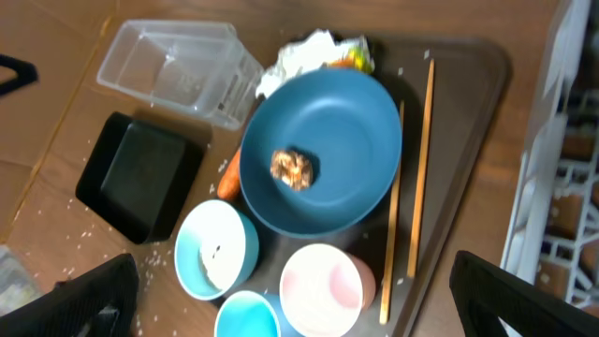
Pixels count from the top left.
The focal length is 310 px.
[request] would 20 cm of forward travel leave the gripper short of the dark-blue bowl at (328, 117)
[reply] yep
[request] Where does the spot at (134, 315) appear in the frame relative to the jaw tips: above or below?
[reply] below
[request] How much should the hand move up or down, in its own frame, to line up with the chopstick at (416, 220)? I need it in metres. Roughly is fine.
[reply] down 0.11
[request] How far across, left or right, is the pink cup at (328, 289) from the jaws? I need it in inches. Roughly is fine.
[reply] right 1
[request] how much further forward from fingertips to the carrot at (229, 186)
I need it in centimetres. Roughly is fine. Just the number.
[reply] 30
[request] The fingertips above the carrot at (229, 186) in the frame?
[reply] nope
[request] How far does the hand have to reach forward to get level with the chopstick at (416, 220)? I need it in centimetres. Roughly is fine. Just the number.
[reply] 19
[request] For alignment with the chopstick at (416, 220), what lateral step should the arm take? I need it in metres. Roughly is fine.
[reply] right 0.12
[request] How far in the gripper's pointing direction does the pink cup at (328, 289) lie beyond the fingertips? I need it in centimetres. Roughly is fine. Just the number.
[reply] 12
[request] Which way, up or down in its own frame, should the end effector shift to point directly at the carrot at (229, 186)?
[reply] down
